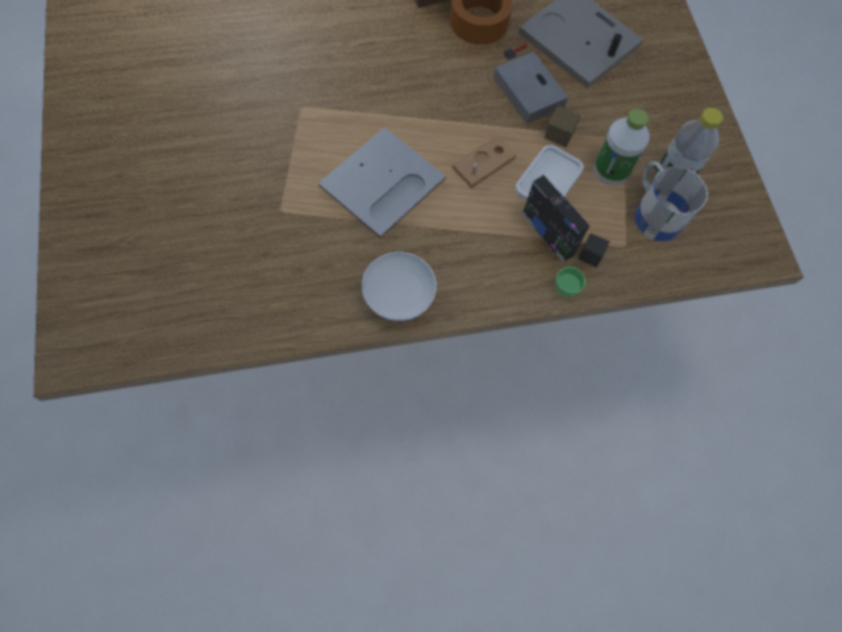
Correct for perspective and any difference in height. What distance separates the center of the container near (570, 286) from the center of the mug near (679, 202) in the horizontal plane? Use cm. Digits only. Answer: 20.6
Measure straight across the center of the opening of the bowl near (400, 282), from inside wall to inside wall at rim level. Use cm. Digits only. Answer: 11.1
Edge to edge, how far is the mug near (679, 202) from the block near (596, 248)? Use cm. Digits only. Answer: 7.7
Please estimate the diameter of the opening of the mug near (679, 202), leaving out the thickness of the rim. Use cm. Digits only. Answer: 8.3
